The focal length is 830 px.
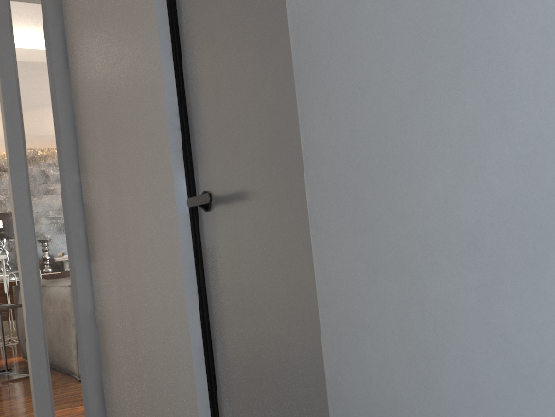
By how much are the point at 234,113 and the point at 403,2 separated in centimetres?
110

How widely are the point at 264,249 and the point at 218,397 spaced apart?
23.0 inches

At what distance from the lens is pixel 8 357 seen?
26.1 ft

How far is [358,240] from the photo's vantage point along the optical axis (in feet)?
4.08

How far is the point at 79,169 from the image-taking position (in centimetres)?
345

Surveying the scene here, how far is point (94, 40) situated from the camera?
10.1 ft

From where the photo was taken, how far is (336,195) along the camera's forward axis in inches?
50.9

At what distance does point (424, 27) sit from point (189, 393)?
1.68 metres

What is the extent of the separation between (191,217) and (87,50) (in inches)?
41.5

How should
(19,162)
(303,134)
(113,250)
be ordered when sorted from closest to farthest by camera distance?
1. (303,134)
2. (113,250)
3. (19,162)

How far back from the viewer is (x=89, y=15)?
10.2 feet

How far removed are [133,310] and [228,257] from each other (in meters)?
0.78

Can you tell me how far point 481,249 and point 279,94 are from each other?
3.37 ft

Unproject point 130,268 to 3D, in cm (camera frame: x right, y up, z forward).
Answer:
(-51, -21, 293)

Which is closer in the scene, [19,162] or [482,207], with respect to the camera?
[482,207]

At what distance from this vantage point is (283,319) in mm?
2015

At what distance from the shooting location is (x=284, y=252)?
1.99 meters

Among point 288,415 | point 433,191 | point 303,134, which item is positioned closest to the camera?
point 433,191

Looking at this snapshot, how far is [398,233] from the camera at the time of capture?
1.15 meters

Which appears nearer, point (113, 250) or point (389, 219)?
point (389, 219)

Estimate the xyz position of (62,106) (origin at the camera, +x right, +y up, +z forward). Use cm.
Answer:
(-87, 41, 343)

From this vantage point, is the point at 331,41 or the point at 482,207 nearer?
the point at 482,207

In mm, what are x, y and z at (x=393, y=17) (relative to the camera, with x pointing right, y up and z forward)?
(158, 257, 1129)
